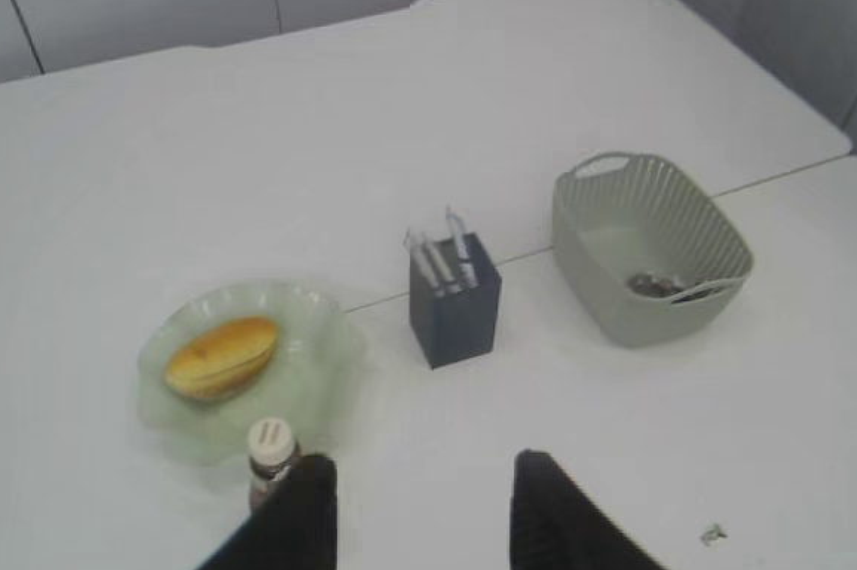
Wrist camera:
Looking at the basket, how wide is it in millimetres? roughly 177 millimetres
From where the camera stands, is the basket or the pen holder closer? the pen holder
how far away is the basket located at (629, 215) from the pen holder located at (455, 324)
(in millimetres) roughly 306 millimetres
